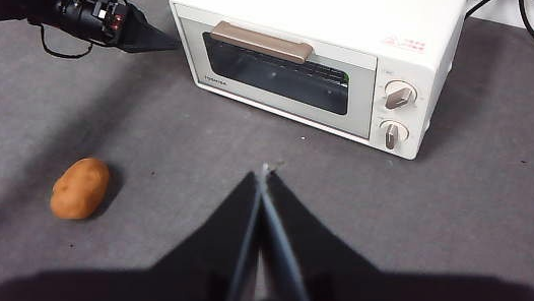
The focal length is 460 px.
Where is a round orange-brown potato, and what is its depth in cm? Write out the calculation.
Pixel: (79, 189)
Edges: (63, 174), (98, 206)
Span in the image = sqrt((98 - 63)**2 + (206 - 174)**2) = 47 px
Real span ~ 6.5 cm
Depth = focal length * real span / span in the image = 460 * 6.5 / 47 = 63.6 cm
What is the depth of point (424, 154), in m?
0.660
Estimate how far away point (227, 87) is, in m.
0.721
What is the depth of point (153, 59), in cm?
84.4
